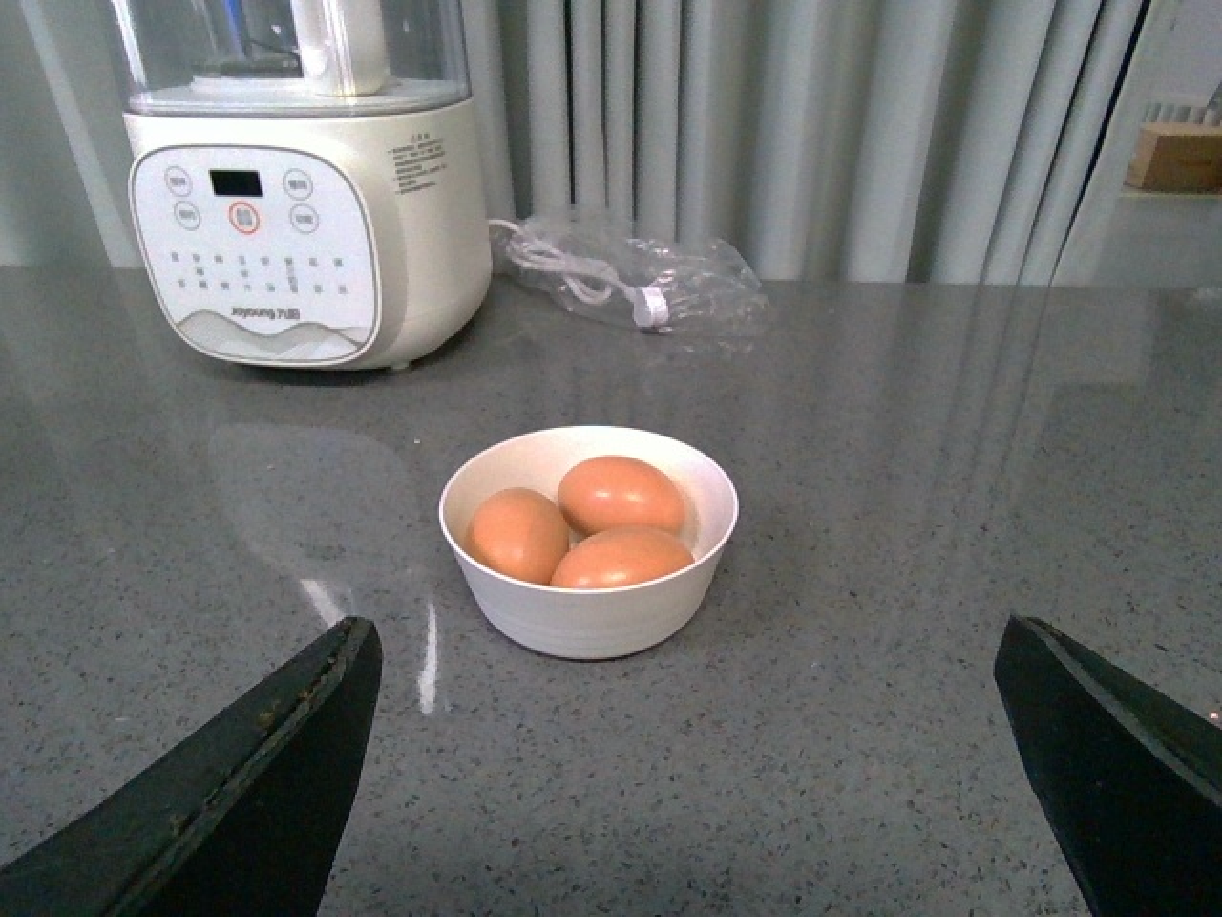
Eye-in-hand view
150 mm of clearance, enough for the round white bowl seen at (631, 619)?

Yes

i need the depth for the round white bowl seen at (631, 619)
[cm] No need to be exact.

27 cm.

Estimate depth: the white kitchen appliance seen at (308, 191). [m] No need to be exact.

It's 0.42 m away.

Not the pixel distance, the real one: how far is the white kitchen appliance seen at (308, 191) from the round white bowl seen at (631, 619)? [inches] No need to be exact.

~12 in

